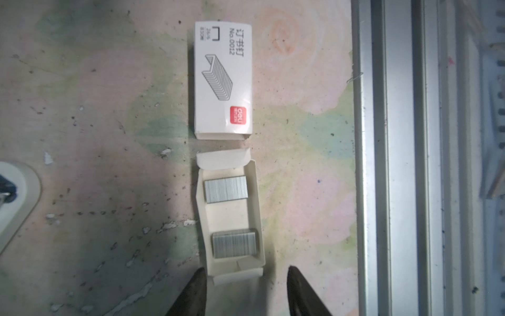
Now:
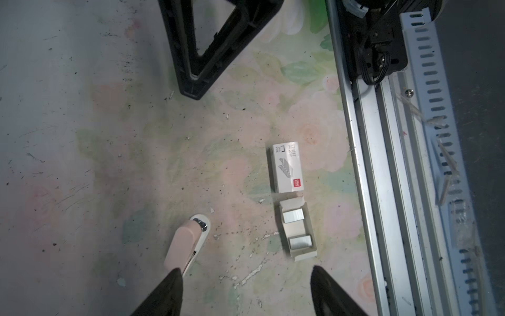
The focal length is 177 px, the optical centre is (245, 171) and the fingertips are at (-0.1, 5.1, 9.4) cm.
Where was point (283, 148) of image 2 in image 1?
[218, 34]
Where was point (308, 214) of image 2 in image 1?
[256, 189]
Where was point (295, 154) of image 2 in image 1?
[243, 52]
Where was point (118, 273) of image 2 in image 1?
out of view
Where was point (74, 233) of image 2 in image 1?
out of view
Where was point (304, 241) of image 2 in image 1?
[243, 243]
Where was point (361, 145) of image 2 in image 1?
[372, 74]
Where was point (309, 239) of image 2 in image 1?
[253, 240]
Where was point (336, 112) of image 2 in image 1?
[337, 1]
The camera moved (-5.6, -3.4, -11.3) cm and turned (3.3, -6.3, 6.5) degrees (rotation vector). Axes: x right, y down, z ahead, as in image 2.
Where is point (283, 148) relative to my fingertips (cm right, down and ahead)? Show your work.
In image 1: (218, 34)
Lens distortion: small
Without the rotation = (218, 34) rotated by (-3.3, 6.3, -6.5) degrees = (224, 54)
Parallax in y = 54 - 148 = -94 px
Pixels from centre = 54 - 171 = -117 px
Depth = (focal length · move down - pixels from centre · move ahead) / parallax = (177 · (-3.4) - (-117) · (-11.3)) / (-94) = (-601.8 - 1322.1) / (-94) = -1923.9 / (-94) = 20.5 cm
Right of the camera ≈ 4.4 cm
Down from the camera ≈ -2.5 cm
From the fingertips = (right, down, depth) - fingertips = (4.4, -2.5, 20.5) - (-0.1, 5.1, 9.4) = (4.5, -7.6, 11.1) cm
Between the fingers? no
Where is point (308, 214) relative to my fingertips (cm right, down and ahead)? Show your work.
In image 1: (256, 189)
Lens distortion: small
Without the rotation = (256, 189) rotated by (-3.3, 6.3, -6.5) degrees = (278, 197)
Parallax in x = 278 - 308 = -30 px
Pixels from centre = 278 - 245 = 33 px
Depth = (focal length · move right - pixels from centre · move ahead) / parallax = (177 · (-5.6) - 33 · (-11.3)) / (-30) = (-991.2 - (-372.9)) / (-30) = -618.3 / (-30) = 20.6 cm
Right of the camera ≈ 7.3 cm
Down from the camera ≈ 4.6 cm
From the fingertips = (right, down, depth) - fingertips = (7.3, 4.6, 20.6) - (-0.1, 5.1, 9.4) = (7.4, -0.5, 11.2) cm
Between the fingers? no
